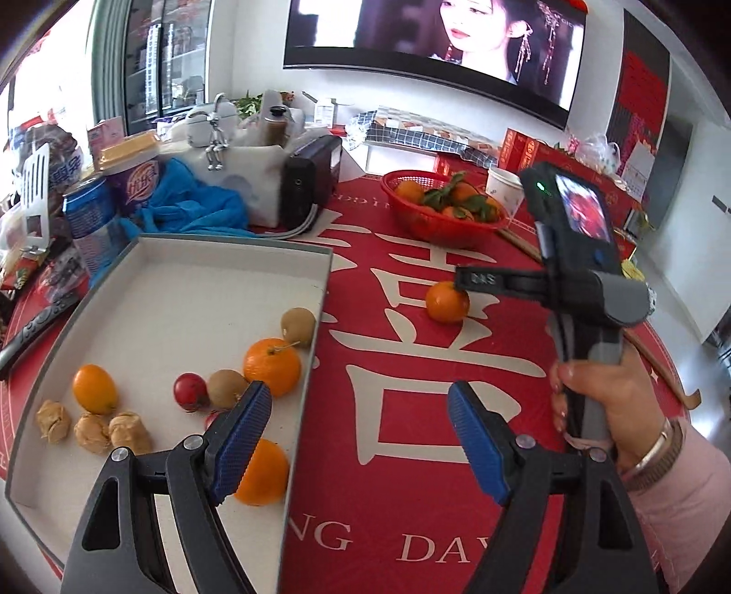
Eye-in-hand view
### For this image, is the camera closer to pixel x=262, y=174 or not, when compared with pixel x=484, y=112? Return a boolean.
true

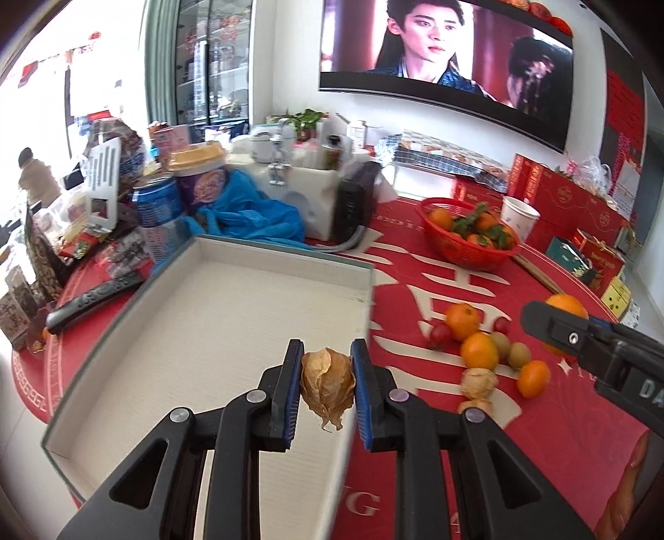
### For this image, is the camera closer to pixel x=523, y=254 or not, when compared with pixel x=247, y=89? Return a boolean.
true

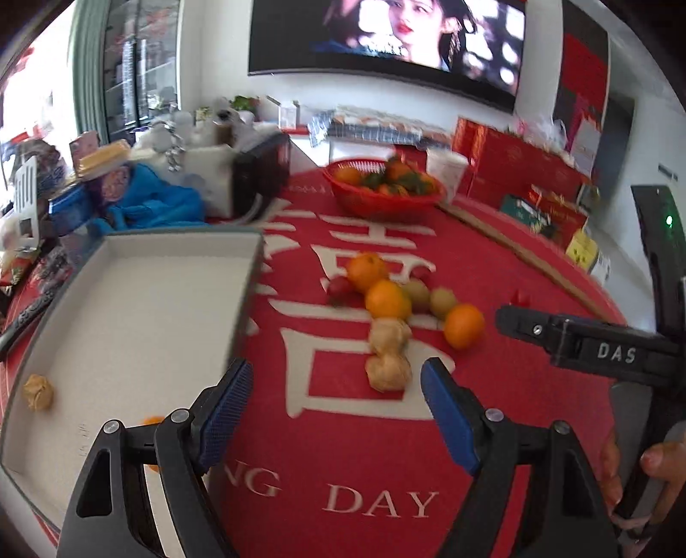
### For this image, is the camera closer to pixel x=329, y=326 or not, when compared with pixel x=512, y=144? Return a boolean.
true

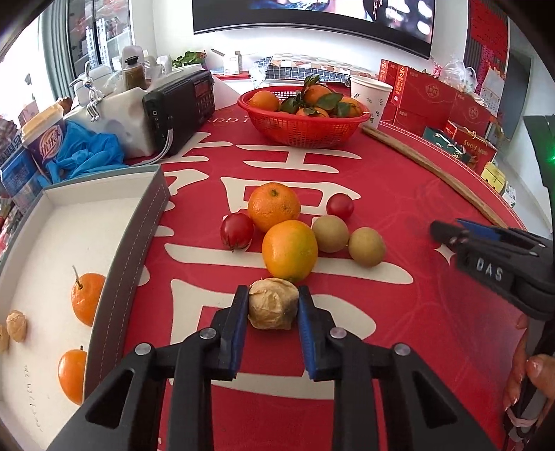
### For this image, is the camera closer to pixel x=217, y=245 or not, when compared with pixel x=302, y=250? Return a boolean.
false

